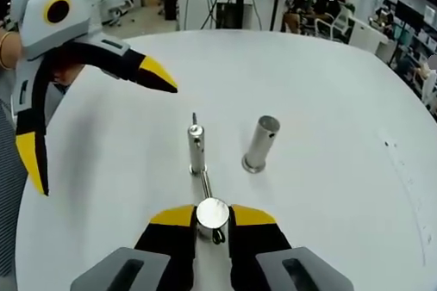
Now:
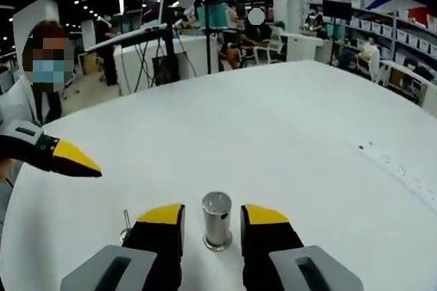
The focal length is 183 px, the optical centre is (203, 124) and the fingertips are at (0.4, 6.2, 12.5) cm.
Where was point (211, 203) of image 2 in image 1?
[264, 123]
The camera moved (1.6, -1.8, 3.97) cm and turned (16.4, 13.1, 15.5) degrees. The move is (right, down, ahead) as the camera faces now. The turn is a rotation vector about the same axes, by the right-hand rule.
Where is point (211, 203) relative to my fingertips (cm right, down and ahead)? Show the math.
Same point in image 1: (264, 123)
Lens distortion: too large to triangulate
Depth by eye ~ 10.9 cm
Right of the camera ~ 0.5 cm
Down from the camera ~ 5.0 cm
From the fingertips = (right, down, depth) - fingertips = (0.5, 5.0, 10.9) - (0.4, 6.2, 12.5) = (0.1, -1.2, -1.6) cm
Between the fingers? maybe
